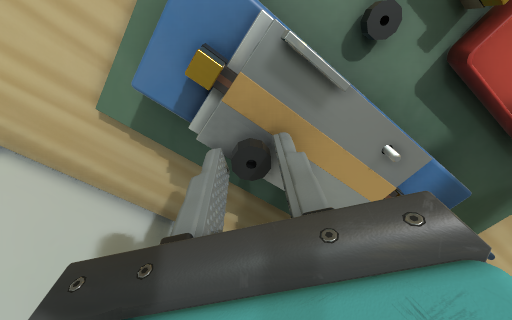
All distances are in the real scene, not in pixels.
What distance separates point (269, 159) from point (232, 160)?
23 millimetres

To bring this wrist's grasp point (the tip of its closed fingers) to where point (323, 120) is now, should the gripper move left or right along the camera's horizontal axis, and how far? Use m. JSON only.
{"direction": "right", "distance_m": 0.048}

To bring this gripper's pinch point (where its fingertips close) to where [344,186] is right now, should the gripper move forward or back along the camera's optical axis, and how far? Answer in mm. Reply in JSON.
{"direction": "forward", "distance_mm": 25}

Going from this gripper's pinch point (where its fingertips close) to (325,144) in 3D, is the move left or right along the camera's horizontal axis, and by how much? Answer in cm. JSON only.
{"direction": "right", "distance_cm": 5.2}

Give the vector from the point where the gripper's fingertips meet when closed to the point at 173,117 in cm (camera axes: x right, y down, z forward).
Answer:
(-7.4, -3.6, 6.2)

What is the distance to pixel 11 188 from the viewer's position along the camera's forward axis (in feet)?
0.723

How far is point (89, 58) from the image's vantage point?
19.7 centimetres

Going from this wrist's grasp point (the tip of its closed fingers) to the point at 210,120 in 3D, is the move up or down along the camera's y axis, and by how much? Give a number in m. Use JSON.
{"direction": "up", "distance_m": 0.021}

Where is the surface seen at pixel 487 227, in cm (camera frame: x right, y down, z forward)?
(31.7, 9.2, 31.0)

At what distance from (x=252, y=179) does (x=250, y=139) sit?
0.026 m

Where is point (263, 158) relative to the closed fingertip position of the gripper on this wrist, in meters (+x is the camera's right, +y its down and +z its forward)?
(0.008, 0.003, -0.013)

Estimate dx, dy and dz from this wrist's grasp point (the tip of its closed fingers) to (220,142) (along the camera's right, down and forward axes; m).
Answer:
(-0.020, -0.008, 0.002)

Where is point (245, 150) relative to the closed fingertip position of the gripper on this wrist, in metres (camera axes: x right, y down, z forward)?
(-0.003, -0.001, -0.016)

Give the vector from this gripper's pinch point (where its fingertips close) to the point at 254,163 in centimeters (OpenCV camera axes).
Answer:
(0.3, 0.7, -0.5)

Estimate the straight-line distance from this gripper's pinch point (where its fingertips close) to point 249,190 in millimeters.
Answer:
117

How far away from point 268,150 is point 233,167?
25mm

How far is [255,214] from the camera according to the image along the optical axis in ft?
0.981

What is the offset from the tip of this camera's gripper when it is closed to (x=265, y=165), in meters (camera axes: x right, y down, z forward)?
(0.010, 0.008, -0.010)

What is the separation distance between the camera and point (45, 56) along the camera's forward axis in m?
0.195

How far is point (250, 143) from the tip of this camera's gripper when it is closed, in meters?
0.016
